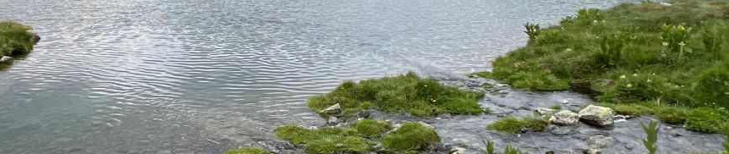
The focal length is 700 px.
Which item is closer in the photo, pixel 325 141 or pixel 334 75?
pixel 325 141

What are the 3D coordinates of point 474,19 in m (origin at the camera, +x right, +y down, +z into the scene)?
(6.04, -3.29, 40.31)

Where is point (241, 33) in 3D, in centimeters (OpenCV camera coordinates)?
(-633, -221, 3493)

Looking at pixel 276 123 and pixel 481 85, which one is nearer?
pixel 276 123

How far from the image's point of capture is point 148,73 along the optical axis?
25.5m

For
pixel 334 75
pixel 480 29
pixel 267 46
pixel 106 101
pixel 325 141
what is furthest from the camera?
pixel 480 29

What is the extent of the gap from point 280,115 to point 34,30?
20552 mm

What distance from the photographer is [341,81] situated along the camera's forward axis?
25.2m

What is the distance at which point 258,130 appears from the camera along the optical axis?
1886cm

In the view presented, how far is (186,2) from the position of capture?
4692cm

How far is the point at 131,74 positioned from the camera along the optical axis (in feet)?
82.9

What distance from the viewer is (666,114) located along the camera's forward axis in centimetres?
1988

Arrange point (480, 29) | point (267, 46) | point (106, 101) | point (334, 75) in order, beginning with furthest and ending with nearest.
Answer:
point (480, 29), point (267, 46), point (334, 75), point (106, 101)

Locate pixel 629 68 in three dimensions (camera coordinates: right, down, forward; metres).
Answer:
(8.90, -0.33, 25.04)

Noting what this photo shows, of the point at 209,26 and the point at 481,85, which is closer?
the point at 481,85

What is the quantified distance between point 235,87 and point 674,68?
14.6 m

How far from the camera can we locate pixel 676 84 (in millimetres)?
22743

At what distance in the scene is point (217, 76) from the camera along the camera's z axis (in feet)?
83.0

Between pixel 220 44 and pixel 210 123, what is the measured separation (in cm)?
1293

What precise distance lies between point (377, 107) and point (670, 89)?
8.76 m

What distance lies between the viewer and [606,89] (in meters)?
23.3

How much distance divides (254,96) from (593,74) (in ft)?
38.7

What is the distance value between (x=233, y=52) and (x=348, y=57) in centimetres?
499
